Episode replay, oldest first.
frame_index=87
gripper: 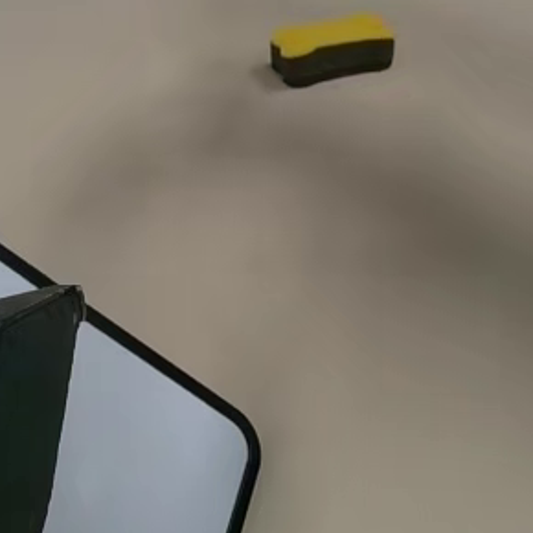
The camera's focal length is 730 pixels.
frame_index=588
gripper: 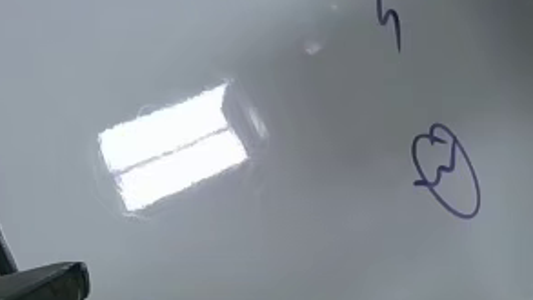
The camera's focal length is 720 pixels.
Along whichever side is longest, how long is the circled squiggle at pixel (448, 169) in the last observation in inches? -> 1 inch
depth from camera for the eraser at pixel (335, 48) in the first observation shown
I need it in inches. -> 17 inches
